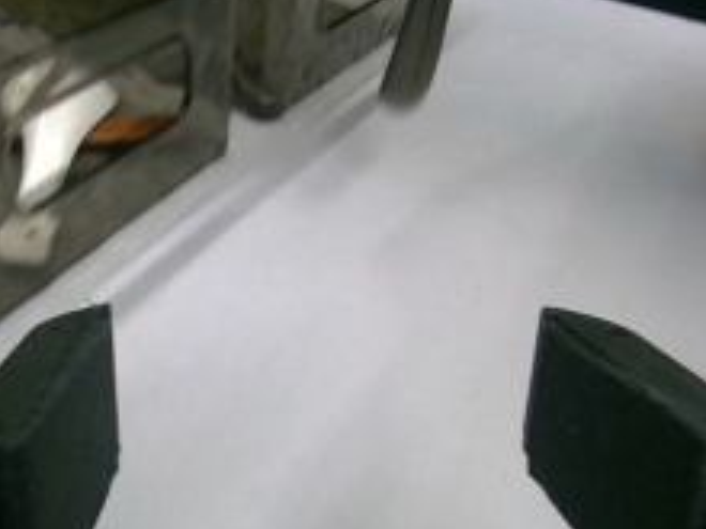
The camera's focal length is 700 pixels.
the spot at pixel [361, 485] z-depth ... 18.7 cm.
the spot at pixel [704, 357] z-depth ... 25.1 cm.
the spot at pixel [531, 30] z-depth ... 44.4 cm.
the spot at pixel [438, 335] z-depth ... 23.6 cm.
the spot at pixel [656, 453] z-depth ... 7.6 cm.
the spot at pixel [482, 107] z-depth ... 36.1 cm.
